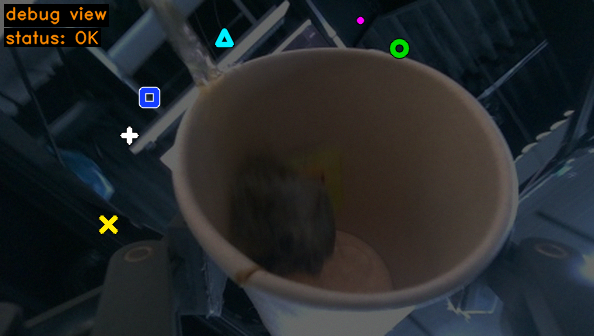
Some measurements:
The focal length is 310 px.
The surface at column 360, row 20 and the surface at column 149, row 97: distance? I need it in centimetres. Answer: Roughly 124 cm in a straight line.
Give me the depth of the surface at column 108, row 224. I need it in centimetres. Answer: About 114 cm from the camera.
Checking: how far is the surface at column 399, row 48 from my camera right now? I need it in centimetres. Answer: The depth is 214 cm.
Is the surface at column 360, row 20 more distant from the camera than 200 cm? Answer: No
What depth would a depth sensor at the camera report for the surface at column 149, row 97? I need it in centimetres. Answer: About 173 cm.
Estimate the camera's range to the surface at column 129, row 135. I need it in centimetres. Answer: I'd say 205 cm.
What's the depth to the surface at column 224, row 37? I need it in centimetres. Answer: Close to 188 cm.
